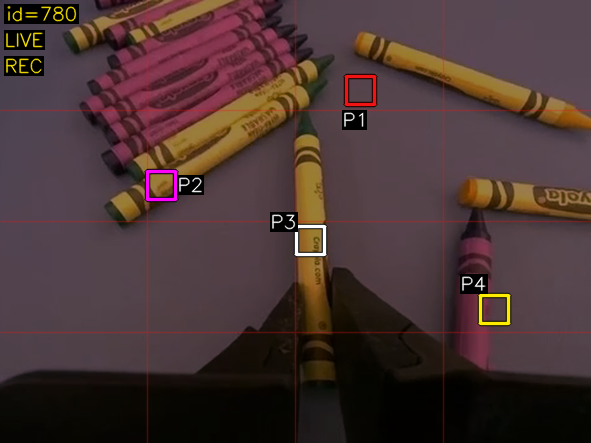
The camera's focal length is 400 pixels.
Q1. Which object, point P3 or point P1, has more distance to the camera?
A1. point P1

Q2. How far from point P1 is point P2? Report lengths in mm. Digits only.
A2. 83

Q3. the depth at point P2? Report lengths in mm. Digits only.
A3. 119

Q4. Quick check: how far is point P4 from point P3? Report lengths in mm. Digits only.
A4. 54

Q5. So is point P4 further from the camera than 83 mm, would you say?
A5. Yes.

